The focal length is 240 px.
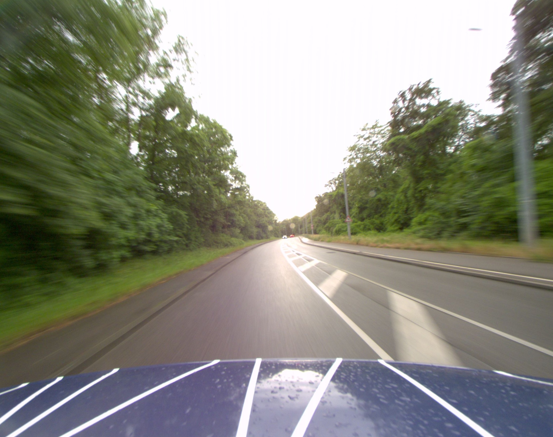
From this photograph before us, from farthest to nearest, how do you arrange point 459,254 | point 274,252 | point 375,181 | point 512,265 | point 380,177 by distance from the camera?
1. point 380,177
2. point 375,181
3. point 274,252
4. point 459,254
5. point 512,265

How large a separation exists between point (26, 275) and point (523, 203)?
16.8 metres

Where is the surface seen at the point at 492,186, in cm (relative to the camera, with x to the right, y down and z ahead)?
(1069, -154, 1296)

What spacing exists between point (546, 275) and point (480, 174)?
891 cm

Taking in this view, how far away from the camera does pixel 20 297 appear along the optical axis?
5370 millimetres

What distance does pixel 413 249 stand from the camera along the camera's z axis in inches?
620

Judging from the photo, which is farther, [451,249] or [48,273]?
[451,249]

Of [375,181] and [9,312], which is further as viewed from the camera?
[375,181]

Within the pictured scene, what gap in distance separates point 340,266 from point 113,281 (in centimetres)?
1029

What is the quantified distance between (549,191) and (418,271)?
6974 millimetres

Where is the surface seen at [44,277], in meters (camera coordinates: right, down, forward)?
(-6.85, 1.73, 6.38)

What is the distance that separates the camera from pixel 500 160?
14028mm

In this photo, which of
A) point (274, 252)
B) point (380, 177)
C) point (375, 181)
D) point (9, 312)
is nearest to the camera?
point (9, 312)

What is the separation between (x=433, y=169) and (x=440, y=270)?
19446 millimetres

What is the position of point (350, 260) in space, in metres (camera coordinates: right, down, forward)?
(4.39, 2.58, 14.54)

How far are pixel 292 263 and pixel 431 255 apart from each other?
24.4 ft

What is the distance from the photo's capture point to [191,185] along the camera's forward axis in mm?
18949

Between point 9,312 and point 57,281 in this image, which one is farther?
point 57,281

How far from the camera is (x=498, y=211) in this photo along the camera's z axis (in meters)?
12.5

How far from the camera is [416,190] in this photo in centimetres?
2733

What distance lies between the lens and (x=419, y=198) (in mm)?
27533

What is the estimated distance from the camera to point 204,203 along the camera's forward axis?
19.3 meters

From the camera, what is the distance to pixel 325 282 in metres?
8.28
